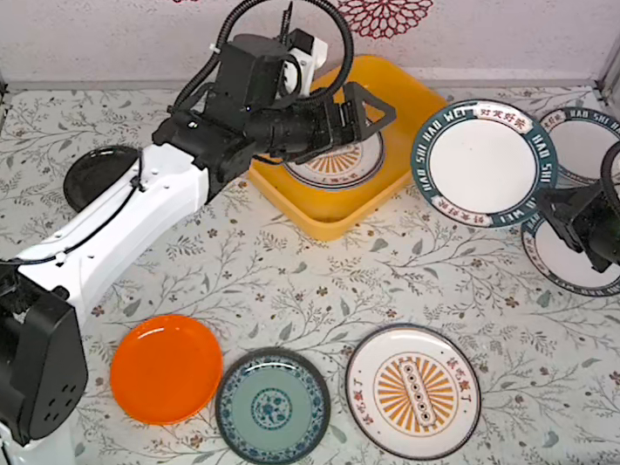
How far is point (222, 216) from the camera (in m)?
1.057
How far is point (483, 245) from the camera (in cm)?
102.7
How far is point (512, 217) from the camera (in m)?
0.796
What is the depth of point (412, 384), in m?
0.876
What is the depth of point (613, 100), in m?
1.291
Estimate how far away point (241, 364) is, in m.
0.886
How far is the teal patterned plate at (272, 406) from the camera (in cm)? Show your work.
Opposite edges: (215, 406), (330, 406)
Actual span ≈ 15.1 cm
Span in the image = 330 − 215 = 115 px
Focal length ≈ 650 px
Distance from the camera = focal length × actual span ÷ span in the image = 650 × 15.1 ÷ 115 = 85.3 cm
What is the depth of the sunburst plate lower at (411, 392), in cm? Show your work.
Opposite edges: (411, 325), (411, 459)
Actual span ≈ 17.1 cm
Span in the image = 459 − 325 = 134 px
Distance from the camera = focal length × actual span ÷ span in the image = 650 × 17.1 ÷ 134 = 82.9 cm
